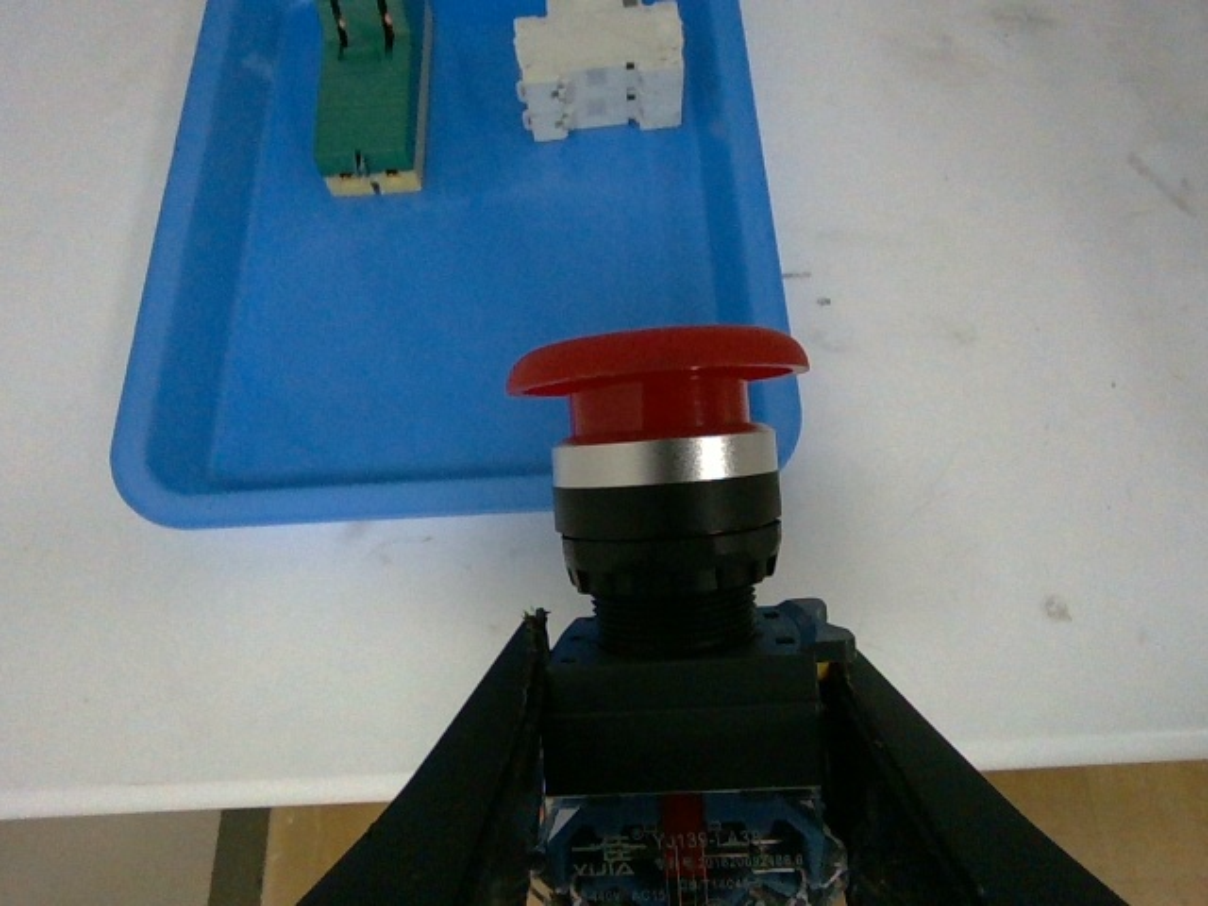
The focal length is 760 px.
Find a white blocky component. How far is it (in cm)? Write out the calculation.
Position in the image: (601, 61)
Opposite edges: (522, 72), (682, 63)
Size in the image = √((682 - 522)² + (72 - 63)²) = 160 px
Actual size ≈ 7.4 cm
Depth = focal length × actual size / size in the image = 760 × 7.4 / 160 = 35.1 cm
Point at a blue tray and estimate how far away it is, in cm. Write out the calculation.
Position in the image: (329, 344)
Opposite edges: (151, 263), (778, 263)
Size in the image = 778 - 151 = 627 px
Actual size ≈ 26.1 cm
Depth = focal length × actual size / size in the image = 760 × 26.1 / 627 = 31.6 cm
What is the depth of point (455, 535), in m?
0.307
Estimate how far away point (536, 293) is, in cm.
34.4
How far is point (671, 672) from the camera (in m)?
0.084
